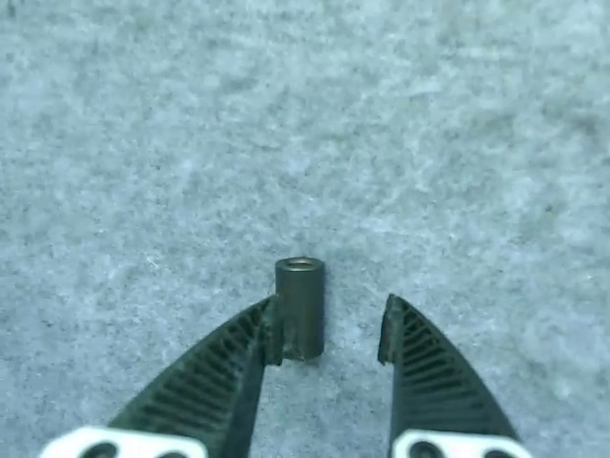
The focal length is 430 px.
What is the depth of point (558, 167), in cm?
13.3
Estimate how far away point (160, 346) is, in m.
0.186
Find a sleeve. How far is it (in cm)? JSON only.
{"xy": [300, 307], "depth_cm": 14.9}
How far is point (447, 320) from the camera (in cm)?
15.1
